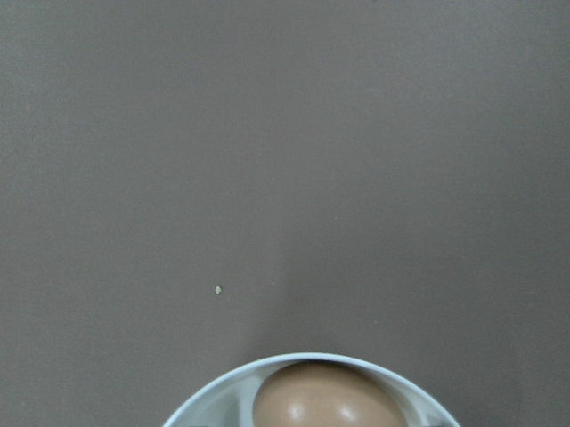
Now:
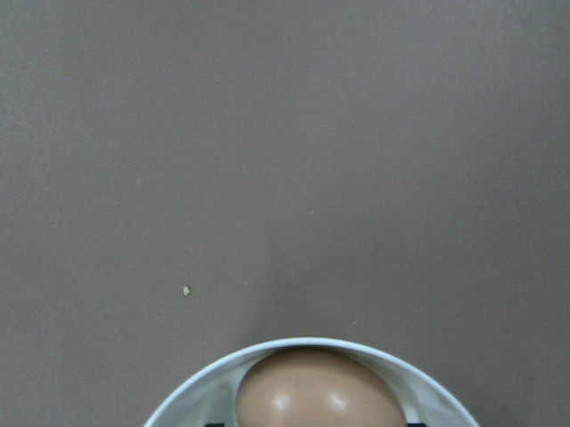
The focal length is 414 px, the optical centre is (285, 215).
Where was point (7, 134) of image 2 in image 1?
[48, 140]
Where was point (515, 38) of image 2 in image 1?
[528, 55]
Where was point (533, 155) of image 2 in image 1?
[545, 165]
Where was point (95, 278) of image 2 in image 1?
[131, 277]
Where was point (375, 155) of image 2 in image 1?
[396, 163]
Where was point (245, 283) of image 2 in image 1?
[273, 283]
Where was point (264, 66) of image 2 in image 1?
[292, 78]
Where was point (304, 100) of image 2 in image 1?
[329, 111]
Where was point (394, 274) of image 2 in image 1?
[415, 276]
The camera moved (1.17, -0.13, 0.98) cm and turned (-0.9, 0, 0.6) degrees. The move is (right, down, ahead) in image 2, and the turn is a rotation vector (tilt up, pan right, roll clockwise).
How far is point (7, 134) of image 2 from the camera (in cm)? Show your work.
Match in image 1: (48, 140)
Lens distortion: small
Corrected for the turn = (48, 140) rotated by (0.9, 0, -0.6) degrees = (46, 136)
Disparity in x = 46 - 7 = 39 px
Pixels from centre = 46 - 285 = -239 px
Depth = (focal length · move right - pixels from centre · move ahead) / disparity = (414 · 1.17 - (-239) · 0.98) / 39 = (484.38 - (-234.22)) / 39 = 718.6 / 39 = 18.4 cm
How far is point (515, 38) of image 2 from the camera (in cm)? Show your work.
Match in image 1: (528, 55)
Lens distortion: small
Corrected for the turn = (528, 55) rotated by (0.9, 0, -0.6) degrees = (528, 45)
Disparity in x = 528 - 515 = 13 px
Pixels from centre = 528 - 285 = 243 px
Depth = (focal length · move right - pixels from centre · move ahead) / disparity = (414 · 1.17 - 243 · 0.98) / 13 = (484.38 - 238.14) / 13 = 246.24 / 13 = 18.9 cm
